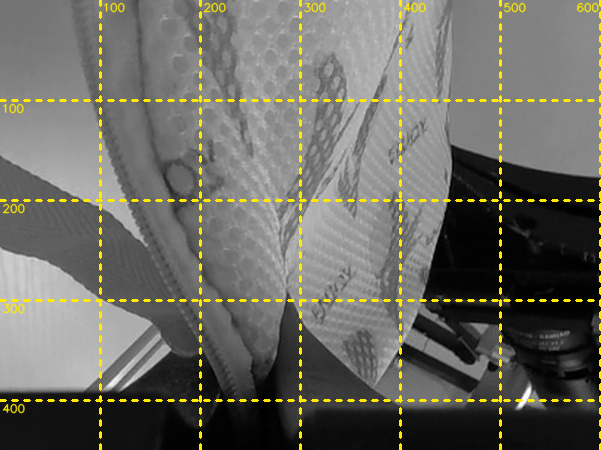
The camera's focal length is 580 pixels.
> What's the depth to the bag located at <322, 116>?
Around 0.122 m.
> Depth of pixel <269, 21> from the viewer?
Around 0.100 m.
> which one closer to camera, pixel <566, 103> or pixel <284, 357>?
Pixel <284, 357>.
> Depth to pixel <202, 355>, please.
Around 0.096 m.
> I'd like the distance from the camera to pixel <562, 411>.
Around 0.036 m.
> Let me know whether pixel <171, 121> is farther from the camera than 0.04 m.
Yep.
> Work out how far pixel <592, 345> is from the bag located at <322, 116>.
Around 0.226 m.
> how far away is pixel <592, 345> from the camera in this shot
Around 0.285 m.
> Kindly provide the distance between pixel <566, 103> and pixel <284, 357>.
Around 0.749 m.
